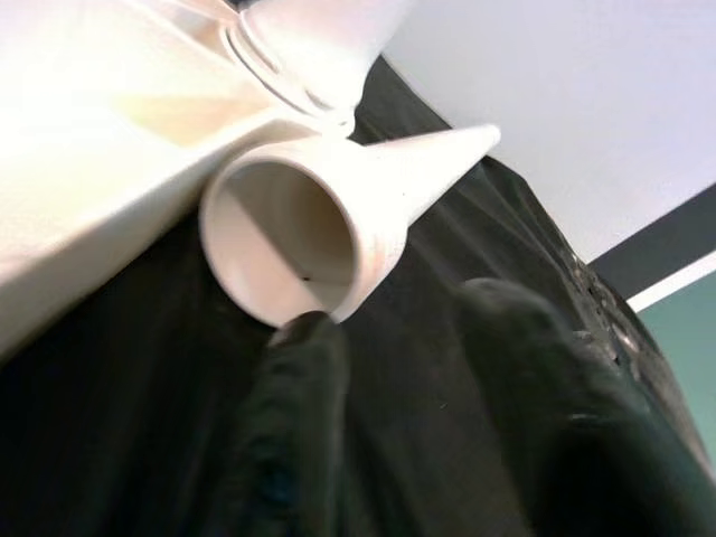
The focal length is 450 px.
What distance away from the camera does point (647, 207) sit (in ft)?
1.492

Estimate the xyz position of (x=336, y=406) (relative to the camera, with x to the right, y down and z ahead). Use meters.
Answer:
(-0.004, 0.025, 0.080)

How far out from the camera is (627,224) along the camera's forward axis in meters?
0.465

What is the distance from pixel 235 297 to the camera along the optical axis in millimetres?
123

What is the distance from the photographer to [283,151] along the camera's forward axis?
117 mm

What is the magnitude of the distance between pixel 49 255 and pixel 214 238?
47mm

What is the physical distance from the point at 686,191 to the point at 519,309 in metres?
0.473

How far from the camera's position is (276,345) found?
86mm

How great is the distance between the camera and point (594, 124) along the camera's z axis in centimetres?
43.1

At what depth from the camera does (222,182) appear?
4.39 inches

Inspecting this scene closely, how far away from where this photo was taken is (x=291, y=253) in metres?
0.134

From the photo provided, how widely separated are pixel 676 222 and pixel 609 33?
20.0cm

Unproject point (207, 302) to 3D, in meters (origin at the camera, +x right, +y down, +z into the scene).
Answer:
(-0.042, 0.011, 0.127)

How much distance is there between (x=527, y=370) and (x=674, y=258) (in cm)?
50.8

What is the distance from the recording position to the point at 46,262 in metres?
0.078

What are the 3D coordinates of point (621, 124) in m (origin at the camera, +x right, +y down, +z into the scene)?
(0.249, -0.131, 0.428)
